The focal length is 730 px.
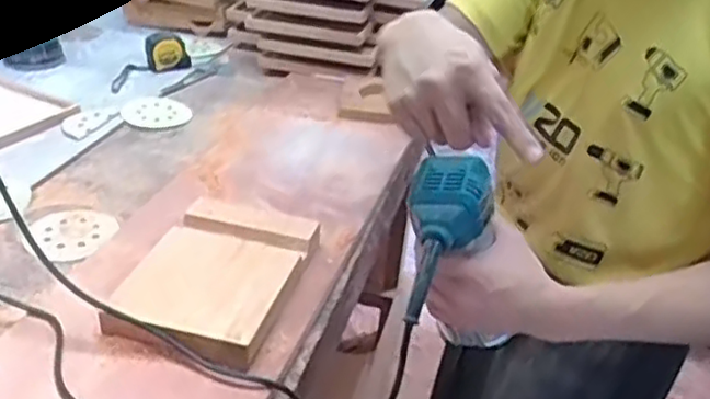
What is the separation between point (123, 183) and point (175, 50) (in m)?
0.468

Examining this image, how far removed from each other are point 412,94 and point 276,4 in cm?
100.2

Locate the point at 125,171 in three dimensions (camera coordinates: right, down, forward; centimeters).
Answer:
(-35.8, -4.4, 113.5)

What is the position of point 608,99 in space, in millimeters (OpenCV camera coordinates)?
(251, -99, 720)

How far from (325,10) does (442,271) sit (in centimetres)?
93.5

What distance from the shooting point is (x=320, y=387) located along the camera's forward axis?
1.906 m

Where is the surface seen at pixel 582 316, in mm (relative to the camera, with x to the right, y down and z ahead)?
(217, 112, 696)

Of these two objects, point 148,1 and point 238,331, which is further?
point 148,1

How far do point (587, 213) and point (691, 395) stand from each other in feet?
4.814

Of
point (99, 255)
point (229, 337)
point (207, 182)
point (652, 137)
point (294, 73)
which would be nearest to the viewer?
point (652, 137)

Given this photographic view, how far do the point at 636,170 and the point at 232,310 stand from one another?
44.3cm

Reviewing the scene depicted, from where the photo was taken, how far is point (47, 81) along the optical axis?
1.374m

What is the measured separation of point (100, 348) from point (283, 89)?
786 millimetres

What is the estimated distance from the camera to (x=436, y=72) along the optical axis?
1.771ft

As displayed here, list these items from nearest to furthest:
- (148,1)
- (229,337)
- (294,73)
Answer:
1. (229,337)
2. (294,73)
3. (148,1)

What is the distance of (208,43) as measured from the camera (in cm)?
168.4

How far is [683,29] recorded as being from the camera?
663mm

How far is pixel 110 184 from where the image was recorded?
1091mm

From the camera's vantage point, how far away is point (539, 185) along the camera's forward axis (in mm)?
796

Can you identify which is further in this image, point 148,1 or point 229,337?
point 148,1

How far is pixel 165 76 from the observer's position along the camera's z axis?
149.7cm

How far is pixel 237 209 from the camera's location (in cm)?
96.0

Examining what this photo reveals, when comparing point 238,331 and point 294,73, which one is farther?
point 294,73
